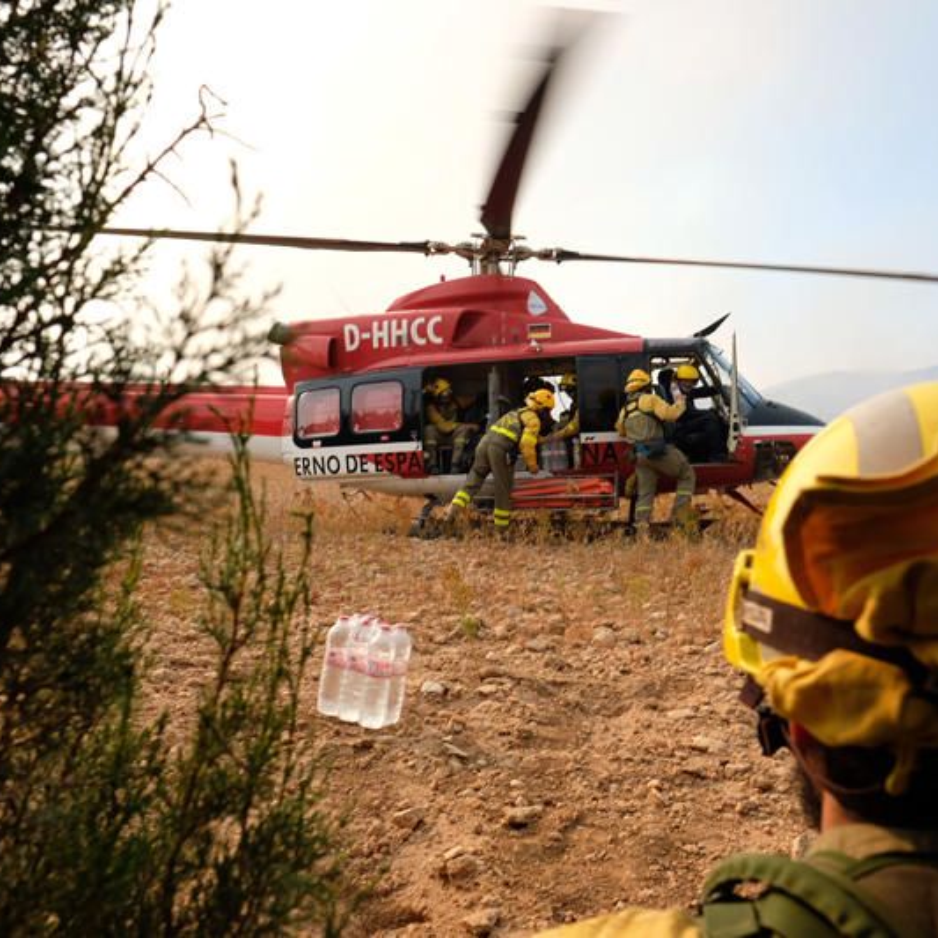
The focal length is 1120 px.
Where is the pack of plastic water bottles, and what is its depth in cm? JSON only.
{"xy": [365, 671], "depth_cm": 314.5}
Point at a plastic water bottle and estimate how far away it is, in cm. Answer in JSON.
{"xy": [356, 667], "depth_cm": 314.3}
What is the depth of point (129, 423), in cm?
162.2
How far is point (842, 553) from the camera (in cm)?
132.8
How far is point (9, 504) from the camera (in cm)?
159.2
